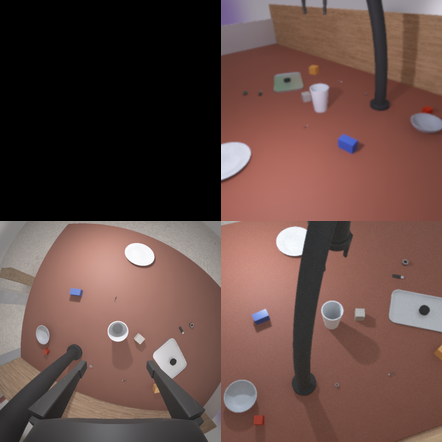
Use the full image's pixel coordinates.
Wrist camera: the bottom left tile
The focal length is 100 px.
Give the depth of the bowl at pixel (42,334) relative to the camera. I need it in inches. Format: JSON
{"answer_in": 21.2}
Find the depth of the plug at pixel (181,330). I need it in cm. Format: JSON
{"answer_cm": 47.9}
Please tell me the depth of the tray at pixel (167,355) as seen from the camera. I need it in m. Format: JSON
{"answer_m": 0.509}
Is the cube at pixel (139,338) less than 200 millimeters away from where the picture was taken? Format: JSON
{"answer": false}
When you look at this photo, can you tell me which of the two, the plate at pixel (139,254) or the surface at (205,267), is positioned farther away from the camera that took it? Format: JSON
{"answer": "surface at (205,267)"}
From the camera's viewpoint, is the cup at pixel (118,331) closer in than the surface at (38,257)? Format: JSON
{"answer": true}
